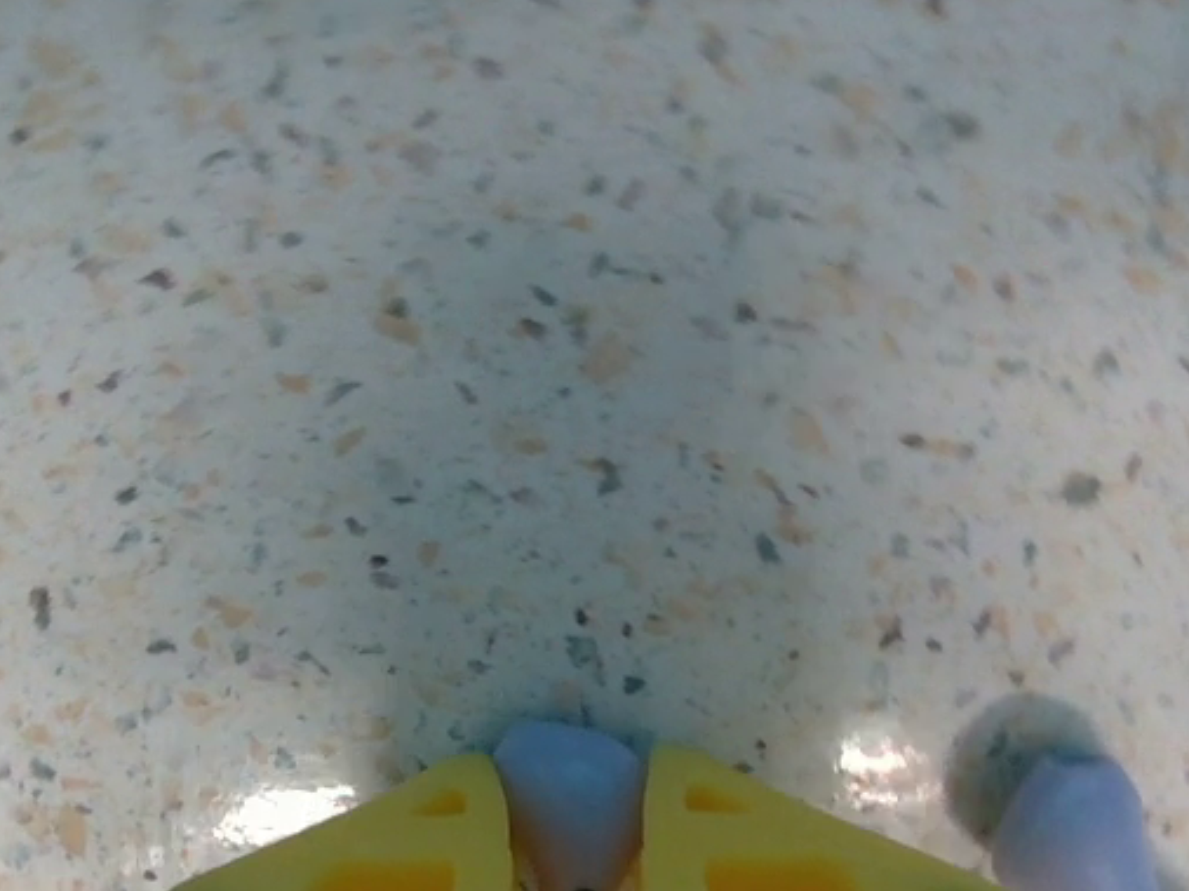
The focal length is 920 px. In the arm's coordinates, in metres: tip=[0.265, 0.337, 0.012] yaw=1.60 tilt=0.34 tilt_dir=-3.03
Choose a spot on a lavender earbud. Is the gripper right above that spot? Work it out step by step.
Lavender earbud: at (572, 793)
Going straight down, the gripper lands at: (576, 805)
Offset right in the image ≈ 0.000 m
Offset up in the image ≈ 0.005 m
Image right, in the arm's axes = (cos(yaw), sin(yaw)) = (cos(1.60), sin(1.60)) = (-0.029, 1.000)
Image up, in the arm's axes = (-sin(yaw), cos(yaw)) = (-1.000, -0.029)
Move = offset right · image right + offset up · image up = 0.000 · (-0.029, 1.000) + 0.005 · (-1.000, -0.029) = (-0.005, 0.000) m
Goal = tip + move = (0.265, 0.337) + (-0.005, 0.000) = (0.260, 0.337) m
Length of the move = √((-0.005)² + 0.000²) = 0.005 m
Lined up (within 0.02 m)? 0.005 < 0.02, so yes
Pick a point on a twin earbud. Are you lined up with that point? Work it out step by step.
Twin earbud: at (1077, 833)
Going straight down, the gripper lands at: (576, 805)
Offset right in the image ≈ 0.046 m
Offset up in the image ≈ 0.002 m
Image right, in the arm's axes = (cos(yaw), sin(yaw)) = (cos(1.60), sin(1.60)) = (-0.029, 1.000)
Image up, in the arm's axes = (-sin(yaw), cos(yaw)) = (-1.000, -0.029)
Move = offset right · image right + offset up · image up = 0.046 · (-0.029, 1.000) + 0.002 · (-1.000, -0.029) = (-0.003, 0.046) m
Goal = tip + move = (0.265, 0.337) + (-0.003, 0.046) = (0.262, 0.383) m
Length of the move = √((-0.003)² + 0.046²) = 0.046 m
Lined up (within 0.02 m)? 0.046 ≥ 0.02, so no
